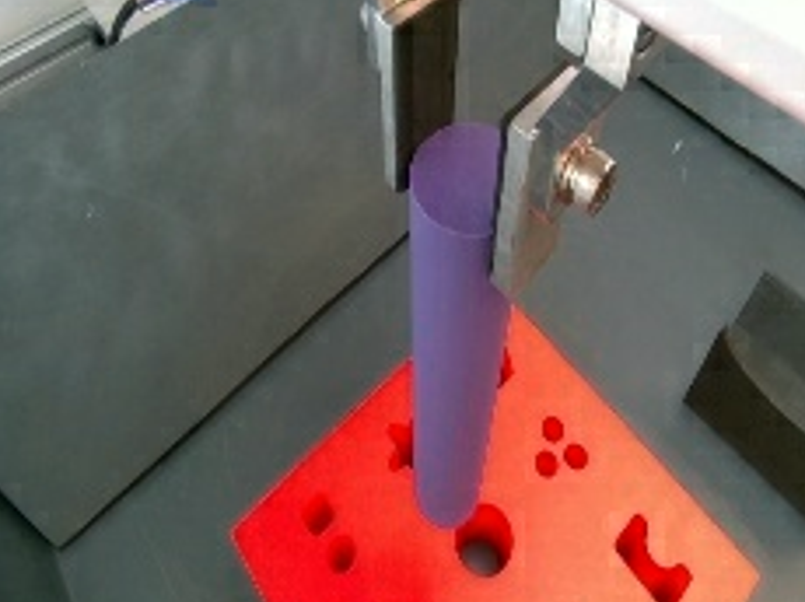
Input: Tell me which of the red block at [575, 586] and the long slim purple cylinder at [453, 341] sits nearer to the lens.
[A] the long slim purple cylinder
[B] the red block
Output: A
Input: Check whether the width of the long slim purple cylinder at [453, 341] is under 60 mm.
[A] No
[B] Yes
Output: B
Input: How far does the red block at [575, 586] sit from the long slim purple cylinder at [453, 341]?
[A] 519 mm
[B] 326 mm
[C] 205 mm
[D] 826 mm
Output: C
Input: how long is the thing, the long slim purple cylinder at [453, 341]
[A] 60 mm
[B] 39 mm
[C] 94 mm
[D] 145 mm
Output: D
